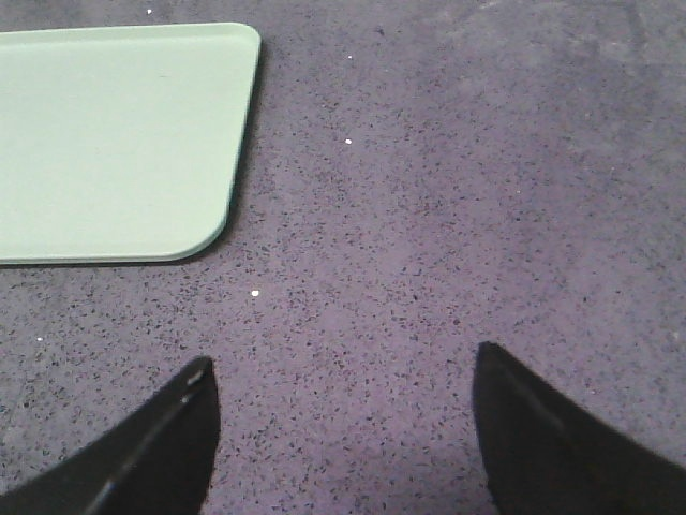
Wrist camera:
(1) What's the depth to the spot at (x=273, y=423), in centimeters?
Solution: 26.5 centimeters.
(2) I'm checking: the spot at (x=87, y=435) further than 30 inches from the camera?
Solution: Nope.
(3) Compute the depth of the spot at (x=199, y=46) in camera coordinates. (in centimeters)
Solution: 48.0 centimeters.
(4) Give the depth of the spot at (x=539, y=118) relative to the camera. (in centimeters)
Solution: 39.7 centimeters.
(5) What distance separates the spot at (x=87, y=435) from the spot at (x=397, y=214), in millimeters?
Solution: 216 millimeters.
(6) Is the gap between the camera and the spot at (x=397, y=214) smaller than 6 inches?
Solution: Nope.
